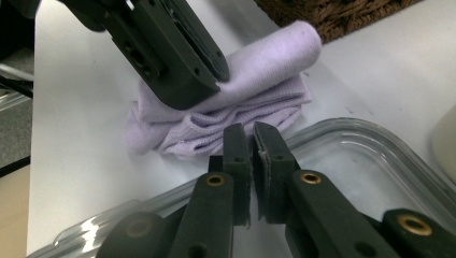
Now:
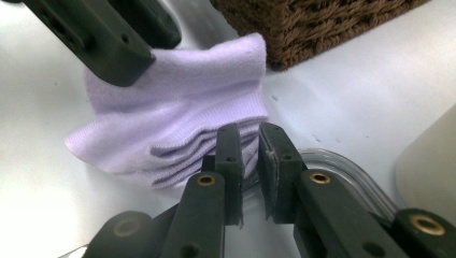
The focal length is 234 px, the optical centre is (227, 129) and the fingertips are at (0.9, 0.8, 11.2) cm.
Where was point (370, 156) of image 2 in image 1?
[405, 126]
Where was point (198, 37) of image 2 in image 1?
[229, 19]
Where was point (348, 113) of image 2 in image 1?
[381, 88]
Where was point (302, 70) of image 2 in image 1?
[333, 48]
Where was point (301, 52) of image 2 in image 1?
[332, 30]
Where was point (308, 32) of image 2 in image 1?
[341, 9]
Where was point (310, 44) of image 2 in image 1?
[341, 22]
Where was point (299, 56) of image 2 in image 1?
[330, 34]
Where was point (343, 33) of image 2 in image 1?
[374, 12]
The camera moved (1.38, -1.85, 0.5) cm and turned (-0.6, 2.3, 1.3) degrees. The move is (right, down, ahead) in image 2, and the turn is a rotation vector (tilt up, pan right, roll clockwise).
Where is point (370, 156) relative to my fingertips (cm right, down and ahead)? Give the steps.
Same point in image 1: (405, 126)
Lens distortion: small
With the camera's turn undone = (405, 126) rotated by (0.6, -2.3, -1.3) degrees = (391, 120)
Disparity in y = 120 − 156 = -36 px
Pixels from centre = 120 − 129 = -9 px
Depth = (focal length × move down − pixels from centre × move ahead) ÷ disparity = (234 × (-1.85) − (-9) × 0.5) ÷ (-36) = (-432.9 − (-4.5)) ÷ (-36) = -428.4 ÷ (-36) = 11.9 cm
Right of the camera = (x − centre x) × depth ÷ focal length = (370 − 227) × 11.9 ÷ 234 = 7.3 cm
Down from the camera = (y − centre y) × depth ÷ focal length = (156 − 129) × 11.9 ÷ 234 = 1.4 cm
From the fingertips = (right, down, depth) − fingertips = (7.3, 1.4, 11.9) − (0.9, 0.8, 11.2) = (6.4, 0.6, 0.7) cm
Between the fingers? no
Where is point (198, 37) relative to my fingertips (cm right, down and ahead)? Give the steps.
Same point in image 1: (229, 19)
Lens distortion: small
With the camera's turn undone = (229, 19) rotated by (0.6, -2.3, -1.3) degrees = (217, 16)
Disparity in y = 16 − 37 = -21 px
Pixels from centre = 16 − 129 = -113 px
Depth = (focal length × move down − pixels from centre × move ahead) ÷ disparity = (234 × (-1.85) − (-113) × 0.5) ÷ (-21) = (-432.9 − (-56.5)) ÷ (-21) = -376.4 ÷ (-21) = 17.9 cm
Right of the camera = (x − centre x) × depth ÷ focal length = (198 − 227) × 17.9 ÷ 234 = -2.2 cm
Down from the camera = (y − centre y) × depth ÷ focal length = (37 − 129) × 17.9 ÷ 234 = -7.0 cm
From the fingertips = (right, down, depth) − fingertips = (-2.2, -7.0, 17.9) − (0.9, 0.8, 11.2) = (-3.1, -7.8, 6.7) cm
Between the fingers? no
